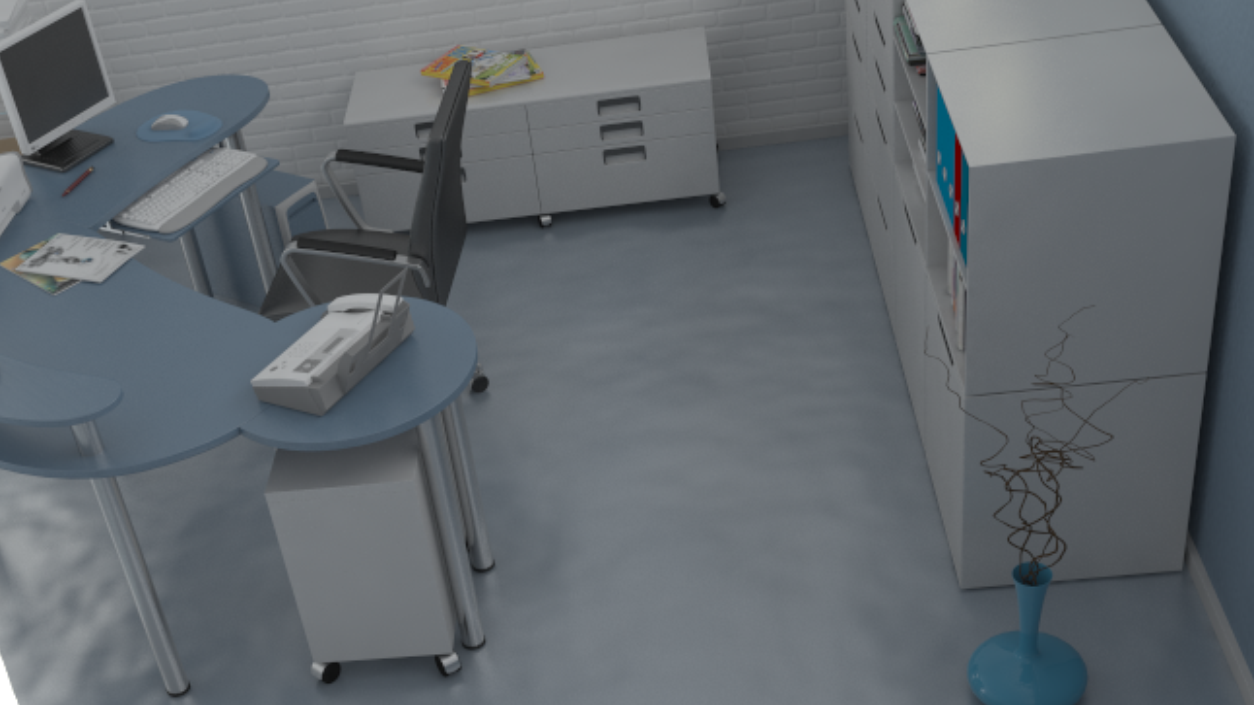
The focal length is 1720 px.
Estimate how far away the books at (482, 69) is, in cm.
586.4
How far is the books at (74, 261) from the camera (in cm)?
469.0
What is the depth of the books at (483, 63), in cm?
586.3
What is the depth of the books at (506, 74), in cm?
587.8
